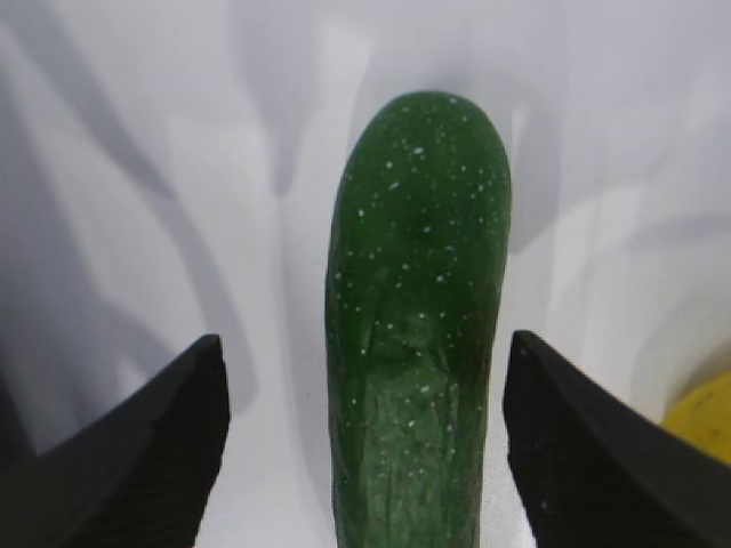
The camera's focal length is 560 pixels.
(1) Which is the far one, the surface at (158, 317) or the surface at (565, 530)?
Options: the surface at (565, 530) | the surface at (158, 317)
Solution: the surface at (158, 317)
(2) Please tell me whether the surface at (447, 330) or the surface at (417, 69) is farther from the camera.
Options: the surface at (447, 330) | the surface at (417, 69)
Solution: the surface at (417, 69)
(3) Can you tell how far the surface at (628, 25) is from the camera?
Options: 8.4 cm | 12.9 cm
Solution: 12.9 cm
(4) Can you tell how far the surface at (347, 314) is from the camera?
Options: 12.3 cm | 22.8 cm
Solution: 12.3 cm
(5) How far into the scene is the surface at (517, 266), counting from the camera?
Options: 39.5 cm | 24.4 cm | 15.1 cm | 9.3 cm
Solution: 15.1 cm
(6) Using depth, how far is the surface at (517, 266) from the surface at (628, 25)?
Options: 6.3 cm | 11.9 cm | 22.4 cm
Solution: 6.3 cm
